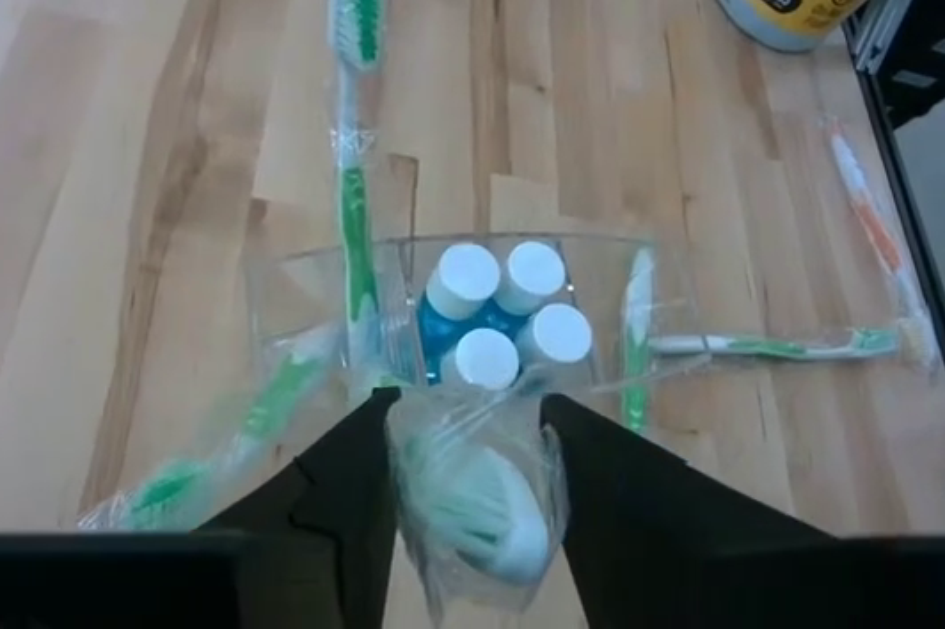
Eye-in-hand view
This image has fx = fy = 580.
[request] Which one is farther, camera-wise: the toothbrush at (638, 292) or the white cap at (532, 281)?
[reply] The toothbrush is more distant.
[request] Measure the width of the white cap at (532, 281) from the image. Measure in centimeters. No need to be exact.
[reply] It measures about 2 cm.
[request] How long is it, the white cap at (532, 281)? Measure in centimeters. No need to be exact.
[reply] I'd say 3 cm.
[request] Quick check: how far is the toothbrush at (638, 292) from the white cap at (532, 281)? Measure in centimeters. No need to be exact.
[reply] The distance is about 15 cm.
